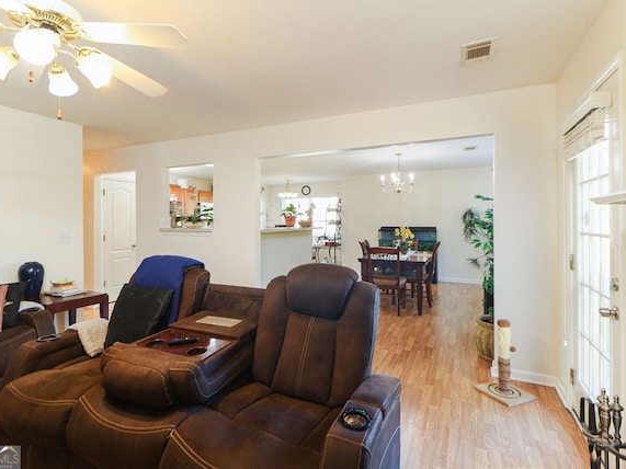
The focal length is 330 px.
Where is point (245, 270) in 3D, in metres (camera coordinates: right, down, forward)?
(-0.83, 0.43, 3.96)

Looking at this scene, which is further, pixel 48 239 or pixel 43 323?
pixel 48 239

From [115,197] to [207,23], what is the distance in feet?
14.1

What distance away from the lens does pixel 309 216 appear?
30.3 feet

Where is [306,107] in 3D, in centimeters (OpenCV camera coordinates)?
(-7, -124, 321)

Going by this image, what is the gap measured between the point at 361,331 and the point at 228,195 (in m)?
2.95

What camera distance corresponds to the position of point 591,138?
1821 millimetres

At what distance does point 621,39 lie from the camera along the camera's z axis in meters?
1.61

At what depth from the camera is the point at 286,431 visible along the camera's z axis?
131 cm

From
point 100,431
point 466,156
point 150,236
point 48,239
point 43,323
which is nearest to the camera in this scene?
point 100,431

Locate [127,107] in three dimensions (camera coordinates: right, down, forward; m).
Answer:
(-1.82, -1.24, 3.15)

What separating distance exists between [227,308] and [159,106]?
2.23 metres

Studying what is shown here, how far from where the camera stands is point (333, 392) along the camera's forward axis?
152 cm

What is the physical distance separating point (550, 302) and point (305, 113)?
9.10 ft

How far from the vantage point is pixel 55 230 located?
3505 millimetres

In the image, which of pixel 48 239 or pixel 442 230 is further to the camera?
pixel 442 230

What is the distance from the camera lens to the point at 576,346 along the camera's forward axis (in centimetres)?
231

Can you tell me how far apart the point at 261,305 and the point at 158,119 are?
105 inches

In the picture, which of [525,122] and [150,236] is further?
[150,236]

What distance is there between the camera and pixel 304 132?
12.0ft

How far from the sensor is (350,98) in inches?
117

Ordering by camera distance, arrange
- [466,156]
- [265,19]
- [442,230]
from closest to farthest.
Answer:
1. [265,19]
2. [466,156]
3. [442,230]

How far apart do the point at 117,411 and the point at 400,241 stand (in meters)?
5.08
